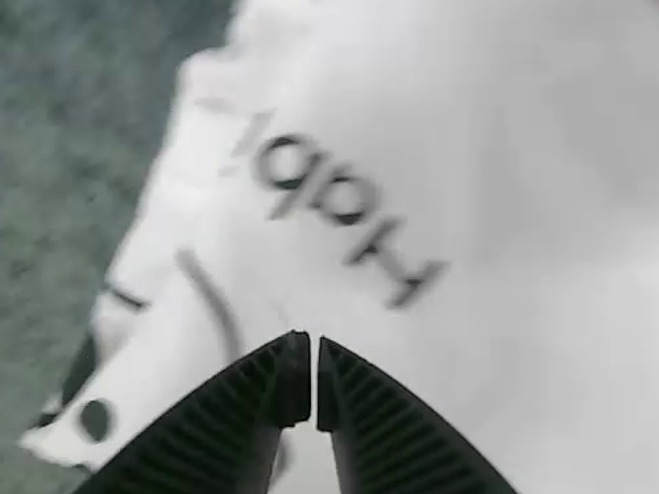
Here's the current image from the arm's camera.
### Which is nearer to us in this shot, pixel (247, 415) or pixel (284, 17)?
Pixel (247, 415)

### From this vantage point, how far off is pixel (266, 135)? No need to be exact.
About 202 millimeters

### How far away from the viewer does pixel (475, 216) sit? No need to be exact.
About 200 millimeters

